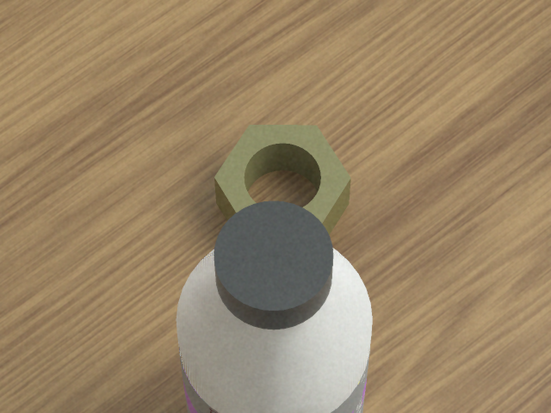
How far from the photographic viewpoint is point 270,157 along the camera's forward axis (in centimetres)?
64.7

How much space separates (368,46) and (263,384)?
0.654 ft

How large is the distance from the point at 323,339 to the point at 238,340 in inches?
0.87

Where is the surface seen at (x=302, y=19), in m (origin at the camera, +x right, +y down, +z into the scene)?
(0.009, -0.065, 0.682)

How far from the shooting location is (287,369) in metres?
0.51

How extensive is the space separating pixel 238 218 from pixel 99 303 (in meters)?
0.16

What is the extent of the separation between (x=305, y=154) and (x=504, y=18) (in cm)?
9.5

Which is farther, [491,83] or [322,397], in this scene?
[491,83]

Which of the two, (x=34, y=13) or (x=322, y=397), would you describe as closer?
(x=322, y=397)

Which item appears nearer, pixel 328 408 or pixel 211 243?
pixel 328 408

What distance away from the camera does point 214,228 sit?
64.9 cm

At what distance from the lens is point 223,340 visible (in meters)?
0.51

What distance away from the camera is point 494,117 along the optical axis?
2.184 feet

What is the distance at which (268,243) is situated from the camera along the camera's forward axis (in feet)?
1.60

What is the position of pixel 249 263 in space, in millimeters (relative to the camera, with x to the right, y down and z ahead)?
(-7, 14, 487)

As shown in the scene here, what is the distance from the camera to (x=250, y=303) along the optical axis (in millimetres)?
482

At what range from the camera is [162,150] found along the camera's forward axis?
66.1cm
